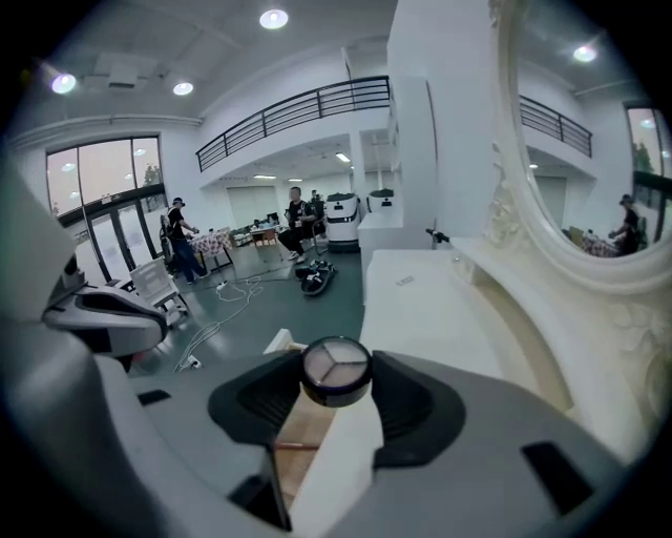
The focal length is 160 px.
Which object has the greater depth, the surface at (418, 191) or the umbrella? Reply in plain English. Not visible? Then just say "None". None
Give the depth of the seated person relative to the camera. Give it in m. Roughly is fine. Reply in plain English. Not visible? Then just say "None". The estimated depth of the seated person from the camera is 2.7 m.
